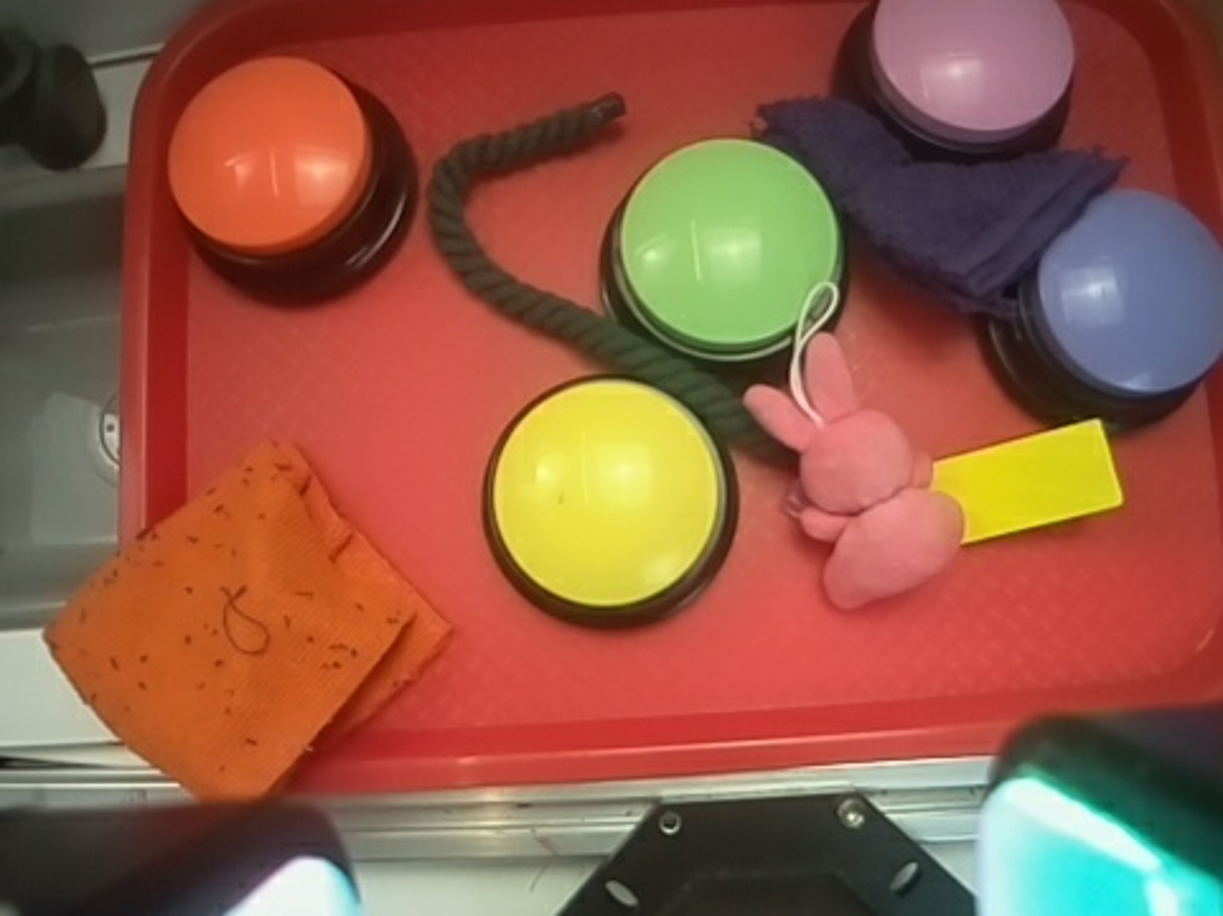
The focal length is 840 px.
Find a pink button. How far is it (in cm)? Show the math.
Location: (972, 44)
Endpoints: (865, 54), (1074, 54)
Apparent size = 1074 - 865 = 209 px
Real size ≈ 7.1 cm
Depth = focal length · real size / apparent size = 840 · 7.1 / 209 = 28.5 cm
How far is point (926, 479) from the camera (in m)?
0.276
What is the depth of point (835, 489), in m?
0.264
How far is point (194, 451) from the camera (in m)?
0.298
